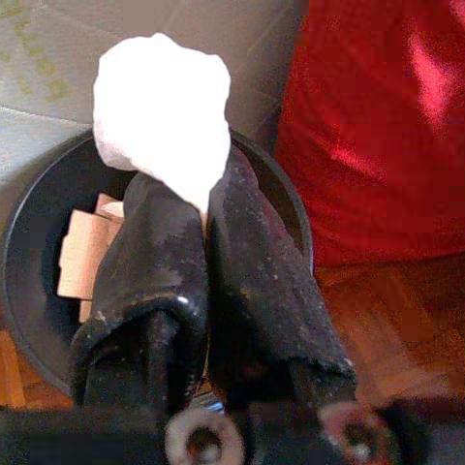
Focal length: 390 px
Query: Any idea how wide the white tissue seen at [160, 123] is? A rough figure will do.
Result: 3 cm.
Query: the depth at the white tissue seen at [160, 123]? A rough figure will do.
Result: 7 cm.
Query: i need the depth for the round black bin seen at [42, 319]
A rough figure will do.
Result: 41 cm.
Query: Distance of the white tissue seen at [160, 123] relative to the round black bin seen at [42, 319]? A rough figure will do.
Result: 39 cm.
